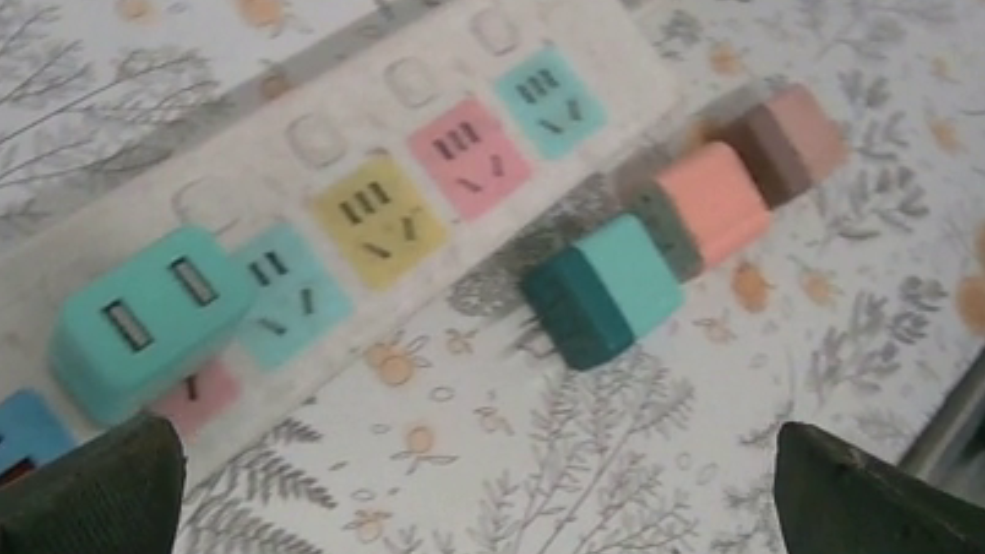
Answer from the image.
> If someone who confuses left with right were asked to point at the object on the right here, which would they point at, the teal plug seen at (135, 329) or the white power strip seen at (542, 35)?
the teal plug
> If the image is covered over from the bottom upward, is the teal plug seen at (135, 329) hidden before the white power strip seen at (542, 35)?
yes
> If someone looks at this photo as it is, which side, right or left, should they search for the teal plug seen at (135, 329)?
left
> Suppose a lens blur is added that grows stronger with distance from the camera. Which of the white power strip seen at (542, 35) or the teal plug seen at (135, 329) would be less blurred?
the teal plug
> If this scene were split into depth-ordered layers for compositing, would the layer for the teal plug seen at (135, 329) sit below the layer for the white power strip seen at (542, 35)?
no
